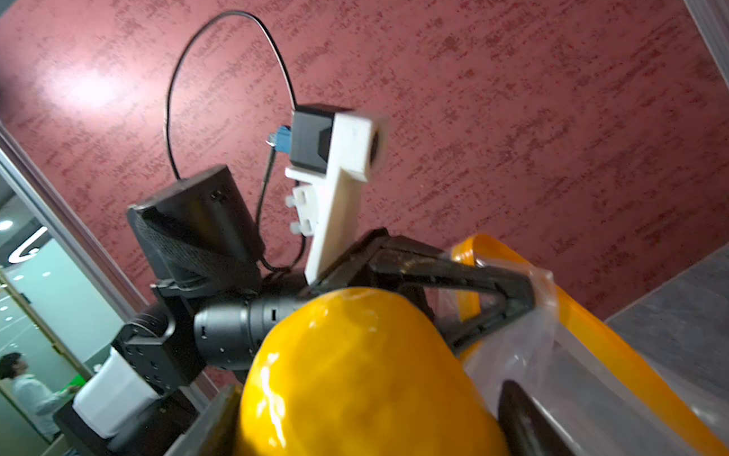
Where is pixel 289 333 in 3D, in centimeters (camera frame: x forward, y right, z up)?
(8.8, -1.7, -2.2)

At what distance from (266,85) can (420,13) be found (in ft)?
0.858

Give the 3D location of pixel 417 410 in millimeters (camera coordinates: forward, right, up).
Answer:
(76, 10, -32)

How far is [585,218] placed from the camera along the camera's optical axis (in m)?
0.624

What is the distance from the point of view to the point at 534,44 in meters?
0.551

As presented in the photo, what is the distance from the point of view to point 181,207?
0.217 metres

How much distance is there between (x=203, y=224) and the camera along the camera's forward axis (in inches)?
8.79

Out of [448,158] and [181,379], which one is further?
[448,158]

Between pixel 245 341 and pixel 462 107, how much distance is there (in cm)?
48.1

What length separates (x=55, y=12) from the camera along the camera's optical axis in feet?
1.919

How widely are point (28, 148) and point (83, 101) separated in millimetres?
135

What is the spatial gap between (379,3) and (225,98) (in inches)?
11.14

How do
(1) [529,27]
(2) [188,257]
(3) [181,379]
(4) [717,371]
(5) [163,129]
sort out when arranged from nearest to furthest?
(2) [188,257] → (3) [181,379] → (4) [717,371] → (1) [529,27] → (5) [163,129]

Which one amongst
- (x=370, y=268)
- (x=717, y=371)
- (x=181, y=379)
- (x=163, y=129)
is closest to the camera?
(x=370, y=268)

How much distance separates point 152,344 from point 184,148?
0.455 meters

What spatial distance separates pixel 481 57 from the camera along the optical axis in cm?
56.0

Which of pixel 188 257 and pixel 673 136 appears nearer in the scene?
pixel 188 257

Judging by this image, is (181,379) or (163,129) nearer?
(181,379)

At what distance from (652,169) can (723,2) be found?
0.767ft

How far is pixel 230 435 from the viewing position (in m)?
0.088

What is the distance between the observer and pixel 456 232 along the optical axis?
646mm

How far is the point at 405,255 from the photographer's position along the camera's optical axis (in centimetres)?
20.9

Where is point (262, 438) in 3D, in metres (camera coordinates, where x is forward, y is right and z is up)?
(0.076, -0.019, -0.037)
